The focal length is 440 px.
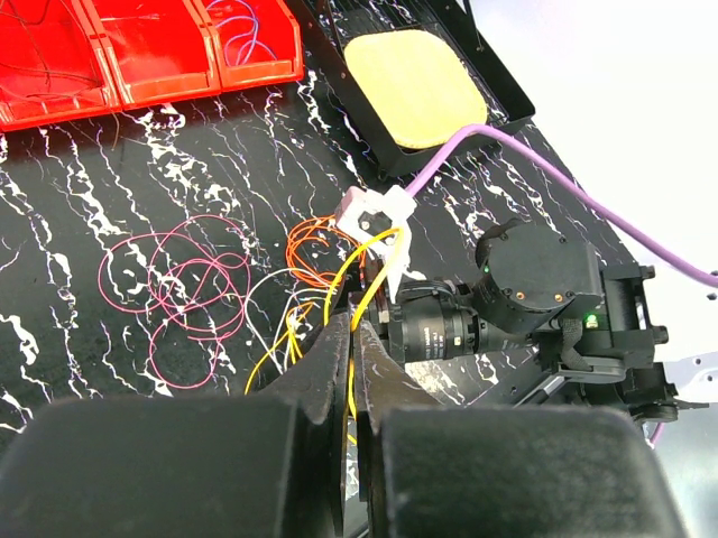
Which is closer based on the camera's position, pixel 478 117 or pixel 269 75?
pixel 269 75

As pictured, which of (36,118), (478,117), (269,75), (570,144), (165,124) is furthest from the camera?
(570,144)

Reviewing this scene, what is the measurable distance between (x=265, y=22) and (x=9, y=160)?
36.7 centimetres

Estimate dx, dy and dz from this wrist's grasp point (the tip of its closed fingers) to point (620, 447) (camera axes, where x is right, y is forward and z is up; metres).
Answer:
(0.021, -0.117, 0.006)

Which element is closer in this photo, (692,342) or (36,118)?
(692,342)

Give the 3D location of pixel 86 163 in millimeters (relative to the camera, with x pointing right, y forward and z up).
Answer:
(-316, 500, 127)

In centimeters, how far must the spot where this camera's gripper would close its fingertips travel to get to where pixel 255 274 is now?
38.7

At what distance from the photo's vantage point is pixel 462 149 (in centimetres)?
65.1

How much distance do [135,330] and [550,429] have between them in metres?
0.49

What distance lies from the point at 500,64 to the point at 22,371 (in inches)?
30.06

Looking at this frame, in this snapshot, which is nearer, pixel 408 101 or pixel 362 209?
pixel 362 209

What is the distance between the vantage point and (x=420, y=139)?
59.0cm

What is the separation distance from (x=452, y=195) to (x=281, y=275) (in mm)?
295

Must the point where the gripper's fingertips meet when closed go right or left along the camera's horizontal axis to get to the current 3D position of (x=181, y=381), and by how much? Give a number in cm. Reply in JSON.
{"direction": "left", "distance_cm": 18.3}

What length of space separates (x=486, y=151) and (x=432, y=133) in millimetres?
155

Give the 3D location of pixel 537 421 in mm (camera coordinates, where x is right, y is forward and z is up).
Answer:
(14, 34, -12)

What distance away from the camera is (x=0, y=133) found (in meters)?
0.48

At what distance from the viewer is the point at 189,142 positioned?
1.809 feet

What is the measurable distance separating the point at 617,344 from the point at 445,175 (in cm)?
42.6

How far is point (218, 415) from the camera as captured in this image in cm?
3.5

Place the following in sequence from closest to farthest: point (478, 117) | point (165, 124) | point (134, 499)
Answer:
point (134, 499) → point (165, 124) → point (478, 117)

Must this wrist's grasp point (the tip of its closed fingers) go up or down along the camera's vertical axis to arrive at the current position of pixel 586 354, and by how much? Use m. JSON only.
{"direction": "down", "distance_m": 0.039}

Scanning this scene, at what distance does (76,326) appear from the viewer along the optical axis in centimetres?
43.6

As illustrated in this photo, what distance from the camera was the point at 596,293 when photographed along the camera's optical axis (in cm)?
25.4

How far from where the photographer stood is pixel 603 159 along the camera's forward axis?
29.79 inches

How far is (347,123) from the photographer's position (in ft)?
2.12

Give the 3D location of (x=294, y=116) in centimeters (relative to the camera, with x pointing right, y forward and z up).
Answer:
(-9.4, 62.1, 22.4)
